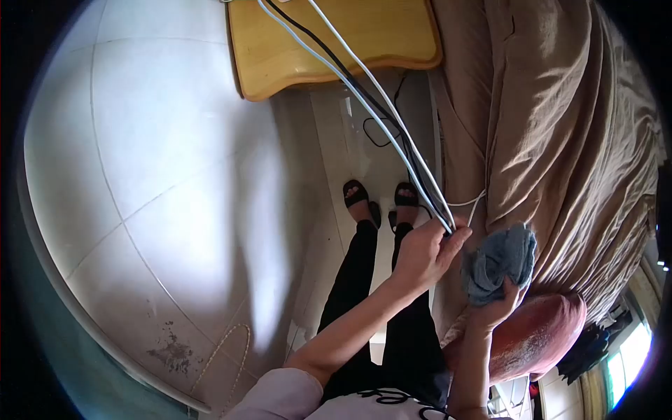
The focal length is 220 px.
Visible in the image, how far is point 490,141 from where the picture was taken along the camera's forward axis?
271mm

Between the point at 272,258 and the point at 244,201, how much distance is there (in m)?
0.16

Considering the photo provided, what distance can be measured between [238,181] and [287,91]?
357 millimetres

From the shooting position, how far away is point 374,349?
528 millimetres

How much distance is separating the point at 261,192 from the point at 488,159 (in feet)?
1.51

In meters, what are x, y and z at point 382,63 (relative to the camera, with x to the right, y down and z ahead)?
(0.063, -0.258, 0.297)

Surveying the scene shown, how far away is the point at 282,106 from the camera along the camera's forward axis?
1.848 feet

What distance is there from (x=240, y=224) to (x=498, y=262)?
0.47 meters

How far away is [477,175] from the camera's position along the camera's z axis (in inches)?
13.38

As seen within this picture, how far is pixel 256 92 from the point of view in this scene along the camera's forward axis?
351 millimetres

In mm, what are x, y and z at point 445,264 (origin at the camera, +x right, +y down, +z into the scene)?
(135, 67, 264)

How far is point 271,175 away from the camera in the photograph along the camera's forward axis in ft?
1.65

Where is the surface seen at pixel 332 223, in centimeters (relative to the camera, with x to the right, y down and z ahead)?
(-6.6, 4.3, 106.0)

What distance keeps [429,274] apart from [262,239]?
35.2 centimetres

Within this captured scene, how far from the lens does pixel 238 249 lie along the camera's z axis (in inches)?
14.64

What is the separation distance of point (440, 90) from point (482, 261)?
32.4 cm

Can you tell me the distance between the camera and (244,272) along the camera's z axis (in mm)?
378

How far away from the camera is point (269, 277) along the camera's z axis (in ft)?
1.52
